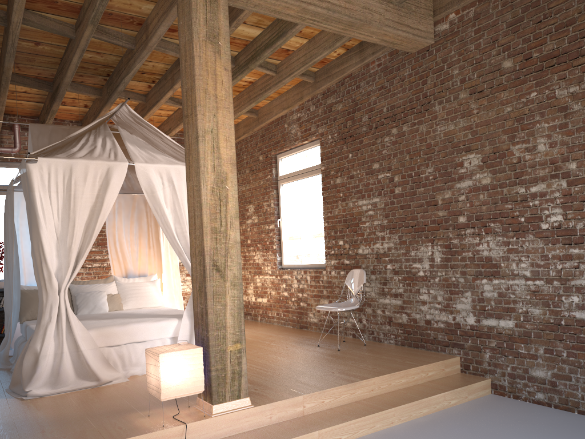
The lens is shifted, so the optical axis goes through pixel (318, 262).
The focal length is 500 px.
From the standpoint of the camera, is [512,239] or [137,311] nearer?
[512,239]

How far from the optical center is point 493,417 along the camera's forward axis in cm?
413

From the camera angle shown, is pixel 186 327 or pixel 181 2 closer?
pixel 181 2

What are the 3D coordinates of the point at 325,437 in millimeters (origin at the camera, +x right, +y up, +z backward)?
(66, -1269, -3667)

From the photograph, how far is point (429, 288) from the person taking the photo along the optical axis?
5.35 metres

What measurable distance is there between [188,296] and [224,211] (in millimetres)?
5559

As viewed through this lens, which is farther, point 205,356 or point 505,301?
point 505,301

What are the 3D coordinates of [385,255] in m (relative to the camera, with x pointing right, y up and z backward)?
(0.80, 0.09, -5.88)

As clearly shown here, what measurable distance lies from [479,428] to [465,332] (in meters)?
1.26

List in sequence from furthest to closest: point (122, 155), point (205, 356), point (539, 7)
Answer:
point (122, 155), point (539, 7), point (205, 356)

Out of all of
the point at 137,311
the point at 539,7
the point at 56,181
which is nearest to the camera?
the point at 539,7

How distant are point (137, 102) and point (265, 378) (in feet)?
15.9

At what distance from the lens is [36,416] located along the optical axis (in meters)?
3.78

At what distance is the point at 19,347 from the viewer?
5.60 metres

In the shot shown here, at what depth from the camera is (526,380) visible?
14.7 feet

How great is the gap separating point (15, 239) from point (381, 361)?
4404 mm

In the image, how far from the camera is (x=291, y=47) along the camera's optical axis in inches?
234

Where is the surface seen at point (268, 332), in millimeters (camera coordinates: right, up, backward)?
(-712, -1005, -7311)

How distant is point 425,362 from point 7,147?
6.33 metres

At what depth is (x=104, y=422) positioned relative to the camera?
356 cm

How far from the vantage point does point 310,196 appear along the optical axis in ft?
23.8

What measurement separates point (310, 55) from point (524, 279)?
3.45m

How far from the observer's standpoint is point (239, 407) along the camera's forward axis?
3699 millimetres
